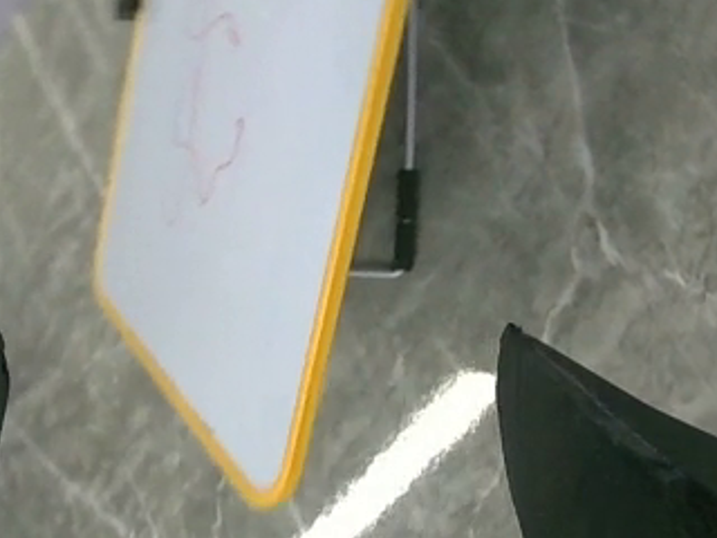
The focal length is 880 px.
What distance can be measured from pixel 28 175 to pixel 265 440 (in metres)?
0.345

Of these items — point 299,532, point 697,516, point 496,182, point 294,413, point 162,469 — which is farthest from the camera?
point 162,469

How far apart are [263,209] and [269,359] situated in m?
0.057

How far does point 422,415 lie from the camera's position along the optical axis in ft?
1.522

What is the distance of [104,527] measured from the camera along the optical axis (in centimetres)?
54.9

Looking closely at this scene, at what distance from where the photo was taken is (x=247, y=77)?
13.81 inches

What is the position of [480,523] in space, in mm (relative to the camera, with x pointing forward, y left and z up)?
(454, -61, -128)

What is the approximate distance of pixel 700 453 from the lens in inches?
3.79

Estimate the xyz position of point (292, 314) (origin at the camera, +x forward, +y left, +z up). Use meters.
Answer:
(0.297, 0.023, -0.015)

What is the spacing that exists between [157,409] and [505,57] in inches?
11.27

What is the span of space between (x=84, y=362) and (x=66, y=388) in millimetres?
23

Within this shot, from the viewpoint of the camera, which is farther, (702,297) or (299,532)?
(299,532)

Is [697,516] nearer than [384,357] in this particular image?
Yes

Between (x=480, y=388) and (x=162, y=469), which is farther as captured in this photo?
(x=162, y=469)

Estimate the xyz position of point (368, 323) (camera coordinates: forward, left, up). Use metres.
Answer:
(0.474, -0.005, -0.029)

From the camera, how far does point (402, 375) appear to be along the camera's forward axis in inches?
18.42

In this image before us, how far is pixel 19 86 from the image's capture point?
0.567 meters

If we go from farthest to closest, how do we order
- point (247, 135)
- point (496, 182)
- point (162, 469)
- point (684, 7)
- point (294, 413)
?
point (162, 469) > point (496, 182) > point (684, 7) > point (247, 135) > point (294, 413)

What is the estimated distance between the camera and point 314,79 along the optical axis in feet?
0.988

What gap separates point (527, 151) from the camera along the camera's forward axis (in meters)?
0.438

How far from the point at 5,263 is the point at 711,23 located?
1.458 feet

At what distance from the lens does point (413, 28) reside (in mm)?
458

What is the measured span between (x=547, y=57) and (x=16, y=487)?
0.433 metres
